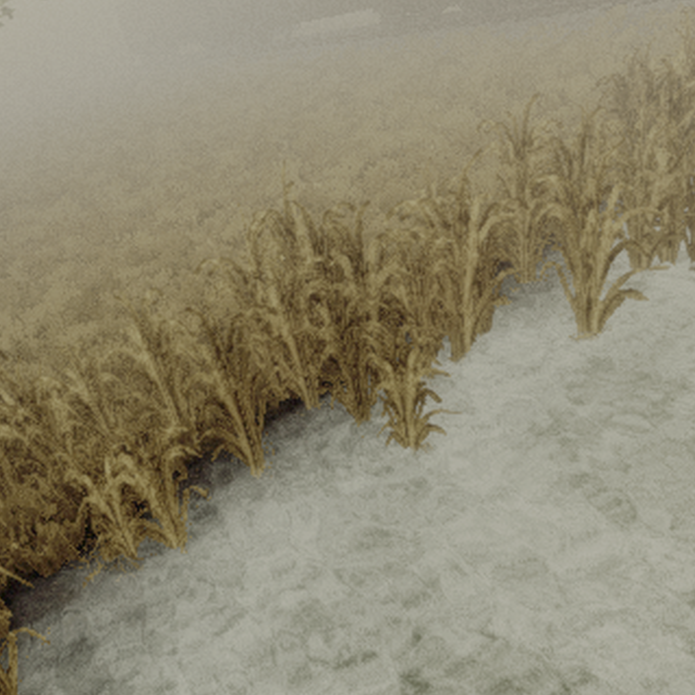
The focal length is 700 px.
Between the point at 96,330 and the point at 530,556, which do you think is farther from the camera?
the point at 96,330

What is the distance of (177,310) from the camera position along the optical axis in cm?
826

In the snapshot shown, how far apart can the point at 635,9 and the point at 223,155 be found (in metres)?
10.8

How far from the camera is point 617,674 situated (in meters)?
4.38

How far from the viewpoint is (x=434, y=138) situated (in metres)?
13.3

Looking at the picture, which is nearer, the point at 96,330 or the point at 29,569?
the point at 29,569

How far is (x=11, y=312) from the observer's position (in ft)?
34.2

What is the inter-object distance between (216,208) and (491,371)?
8.37 metres

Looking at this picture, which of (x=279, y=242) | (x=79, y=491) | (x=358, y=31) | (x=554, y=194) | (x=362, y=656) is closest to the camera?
(x=362, y=656)

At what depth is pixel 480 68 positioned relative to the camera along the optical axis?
55.9 ft

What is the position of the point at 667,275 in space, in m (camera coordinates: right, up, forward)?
(3.37, 0.76, 8.12)

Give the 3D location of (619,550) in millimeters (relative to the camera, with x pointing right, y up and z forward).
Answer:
(1850, -1420, 5139)

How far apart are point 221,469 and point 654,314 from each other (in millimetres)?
4625

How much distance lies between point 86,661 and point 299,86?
21.5 m

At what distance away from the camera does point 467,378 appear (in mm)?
7125

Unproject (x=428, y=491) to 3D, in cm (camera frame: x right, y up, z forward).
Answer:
(62, -119, 585)

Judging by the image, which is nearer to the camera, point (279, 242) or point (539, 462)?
point (539, 462)

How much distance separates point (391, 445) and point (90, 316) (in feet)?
18.0

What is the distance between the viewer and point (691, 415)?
619cm

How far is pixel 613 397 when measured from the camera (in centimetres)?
654

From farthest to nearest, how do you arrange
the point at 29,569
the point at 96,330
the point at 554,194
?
1. the point at 96,330
2. the point at 554,194
3. the point at 29,569
